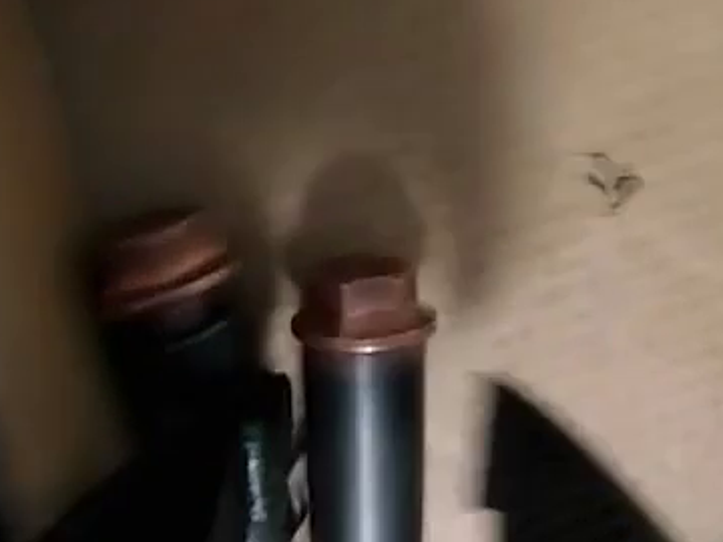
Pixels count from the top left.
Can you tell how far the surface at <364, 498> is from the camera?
4.8 inches
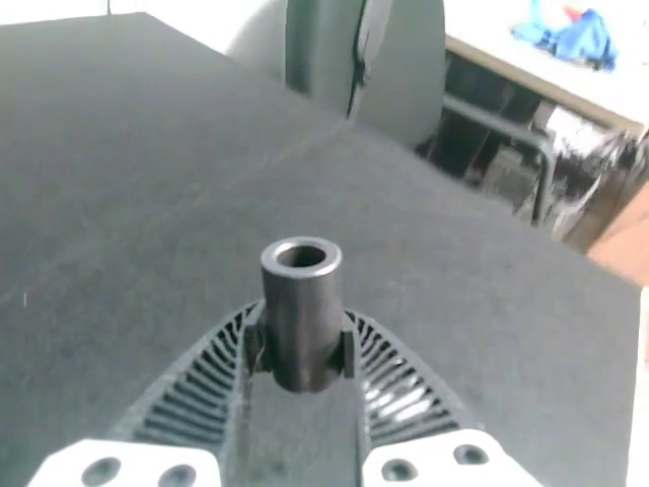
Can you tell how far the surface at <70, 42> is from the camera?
16.6 inches
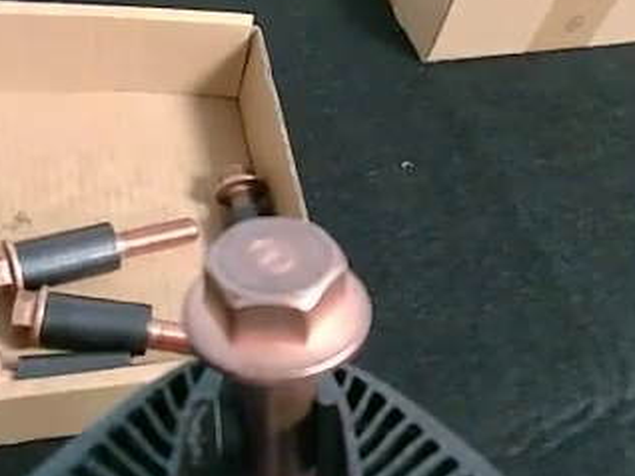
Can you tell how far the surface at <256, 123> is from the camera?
13.8 inches
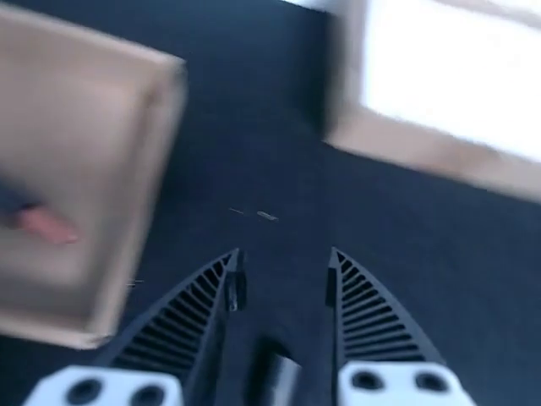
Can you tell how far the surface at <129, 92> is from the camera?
9.5 inches
